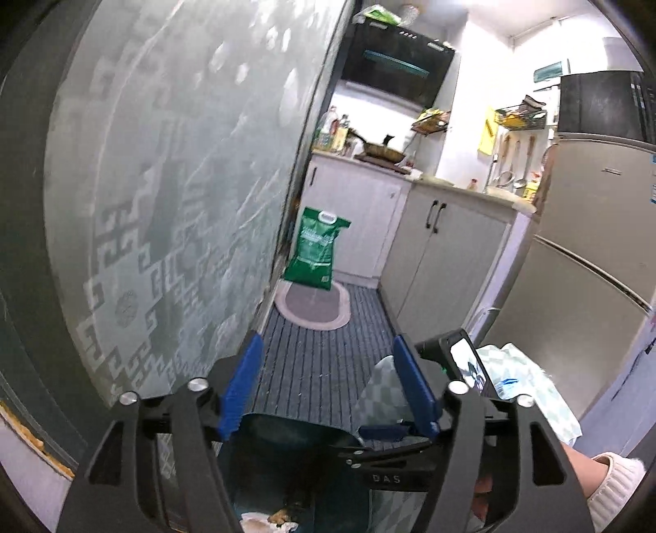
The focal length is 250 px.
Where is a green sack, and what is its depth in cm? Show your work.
Pixel: (310, 267)
Edges: (306, 284), (328, 213)
Size in the image = √((328 - 306)² + (284 - 213)²) = 74 px
Physical size ≈ 41.9 cm
Depth = focal length × physical size / size in the image = 250 × 41.9 / 74 = 141.6 cm
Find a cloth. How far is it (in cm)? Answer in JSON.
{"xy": [513, 372], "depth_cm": 31.6}
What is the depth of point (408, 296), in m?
1.099
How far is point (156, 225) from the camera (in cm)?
16.2
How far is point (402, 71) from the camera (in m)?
1.325
